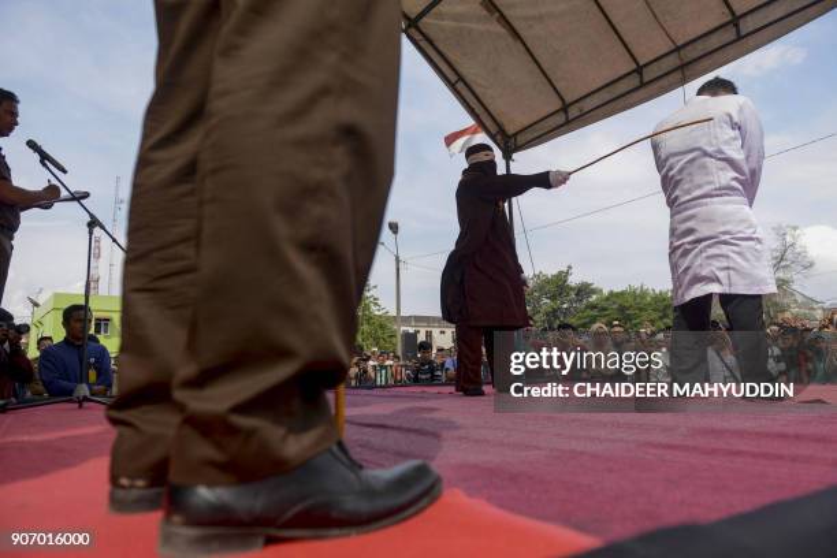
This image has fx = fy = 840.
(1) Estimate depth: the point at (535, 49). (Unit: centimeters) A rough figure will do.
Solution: ~668 cm
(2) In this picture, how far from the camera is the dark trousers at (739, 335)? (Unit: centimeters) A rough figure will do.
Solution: ~444 cm
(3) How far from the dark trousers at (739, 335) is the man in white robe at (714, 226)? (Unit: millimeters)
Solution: ~598 mm
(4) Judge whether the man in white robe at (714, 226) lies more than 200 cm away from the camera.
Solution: Yes
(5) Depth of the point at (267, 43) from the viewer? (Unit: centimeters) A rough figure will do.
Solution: ~218 cm
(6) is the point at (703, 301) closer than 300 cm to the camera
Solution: No
